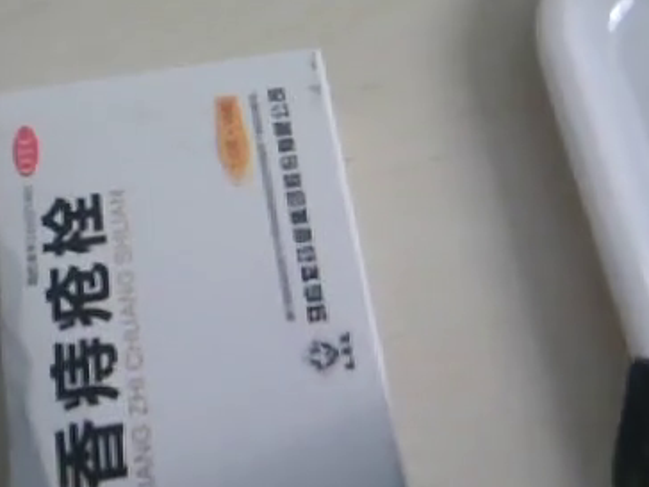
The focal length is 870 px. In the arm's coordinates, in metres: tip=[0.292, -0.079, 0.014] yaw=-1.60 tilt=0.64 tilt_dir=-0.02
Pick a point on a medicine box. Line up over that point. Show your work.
Medicine box: pixel (198, 364)
Where the gripper would land: (286, 417)
Offset right in the picture ~ -0.013 m
Offset up in the picture ~ 0.008 m
Picture right, in the arm's axes = (cos(yaw), sin(yaw)) = (cos(-1.60), sin(-1.60)) = (-0.029, -1.000)
Picture up, in the arm's axes = (-sin(yaw), cos(yaw)) = (1.000, -0.029)
Move = offset right * picture right + offset up * picture up = -0.013 * (-0.029, -1.000) + 0.008 * (1.000, -0.029) = (0.008, 0.013) m
Goal = tip + move = (0.292, -0.079) + (0.008, 0.013) = (0.300, -0.066) m
Distance to move = sqrt(0.008**2 + 0.013**2) = 0.015 m
Lined up already (within 0.02 m)? 0.015 < 0.02, so yes
